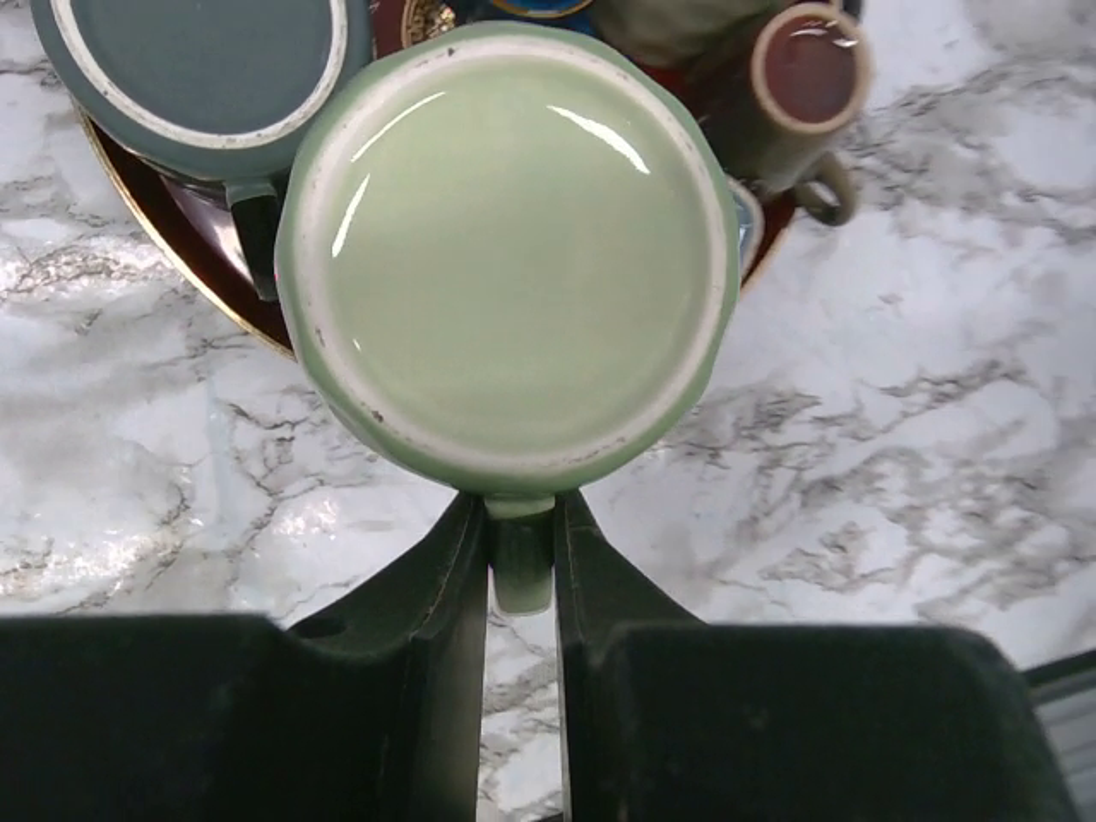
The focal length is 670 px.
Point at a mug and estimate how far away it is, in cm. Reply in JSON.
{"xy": [507, 256], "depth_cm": 10.7}
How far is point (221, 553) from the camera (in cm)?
28.8
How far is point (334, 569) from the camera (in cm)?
30.3
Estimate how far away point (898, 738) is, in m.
0.03
